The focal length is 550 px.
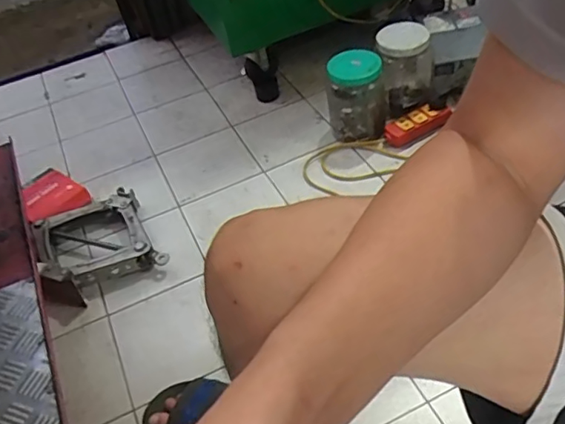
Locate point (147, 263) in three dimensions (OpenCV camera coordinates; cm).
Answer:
(-25.2, 9.6, 102.0)

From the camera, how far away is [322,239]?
357 millimetres

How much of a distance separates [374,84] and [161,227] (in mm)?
519

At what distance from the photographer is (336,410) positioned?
0.242 m

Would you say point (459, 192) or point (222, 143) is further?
point (222, 143)

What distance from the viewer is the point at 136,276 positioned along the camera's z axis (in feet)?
3.327

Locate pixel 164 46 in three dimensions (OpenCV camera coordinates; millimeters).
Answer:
(-349, -492, 1627)

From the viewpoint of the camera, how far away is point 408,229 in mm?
294

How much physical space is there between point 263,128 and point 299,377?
109.8 cm

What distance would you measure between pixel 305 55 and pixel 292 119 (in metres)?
0.231

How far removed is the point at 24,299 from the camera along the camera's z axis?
77.7 centimetres

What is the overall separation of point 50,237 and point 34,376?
1.474ft

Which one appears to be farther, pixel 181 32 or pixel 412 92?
pixel 181 32

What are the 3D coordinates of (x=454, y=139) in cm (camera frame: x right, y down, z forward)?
(10.7, -4.5, 34.1)

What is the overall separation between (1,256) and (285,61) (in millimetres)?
851

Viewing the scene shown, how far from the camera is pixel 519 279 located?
1.193 ft

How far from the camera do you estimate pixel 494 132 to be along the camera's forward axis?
316 mm

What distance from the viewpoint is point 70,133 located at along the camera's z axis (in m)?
1.364

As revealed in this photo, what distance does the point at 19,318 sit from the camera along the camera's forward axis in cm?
76.0

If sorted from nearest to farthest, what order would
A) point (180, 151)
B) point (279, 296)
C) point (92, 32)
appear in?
point (279, 296) < point (180, 151) < point (92, 32)

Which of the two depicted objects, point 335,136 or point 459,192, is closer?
point 459,192

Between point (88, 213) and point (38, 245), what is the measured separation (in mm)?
115

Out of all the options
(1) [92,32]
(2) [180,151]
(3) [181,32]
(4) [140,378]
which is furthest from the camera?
(1) [92,32]
